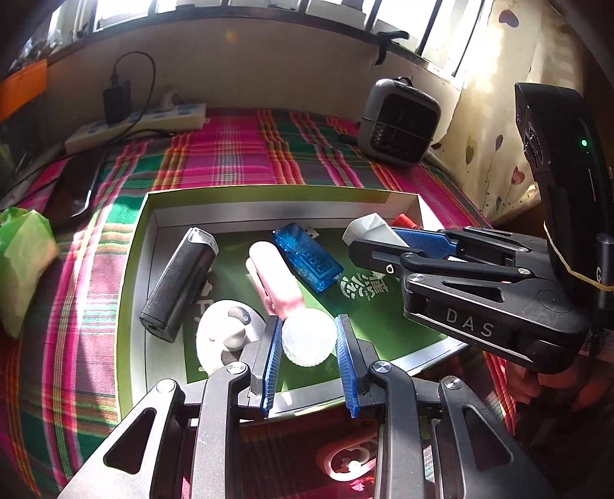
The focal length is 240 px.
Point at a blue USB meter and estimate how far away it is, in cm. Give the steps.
Pixel: (306, 255)
Edge pixels: (278, 229), (332, 283)
Apparent size = √((332 − 278)² + (283 − 229)²) = 76 px
Real size ≈ 5.3 cm
Distance from the camera = focal length × real size ÷ apparent size = 240 × 5.3 ÷ 76 = 16.7 cm
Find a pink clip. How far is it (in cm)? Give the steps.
Pixel: (278, 290)
Edge pixels: (255, 242), (289, 313)
Apparent size = √((289 − 255)² + (313 − 242)²) = 79 px
Real size ≈ 4.6 cm
Distance from the camera = focal length × real size ÷ apparent size = 240 × 4.6 ÷ 79 = 14.0 cm
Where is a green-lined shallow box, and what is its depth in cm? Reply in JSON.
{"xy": [241, 215], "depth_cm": 17.6}
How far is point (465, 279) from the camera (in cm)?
8.2
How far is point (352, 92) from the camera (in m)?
0.398
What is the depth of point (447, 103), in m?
0.405
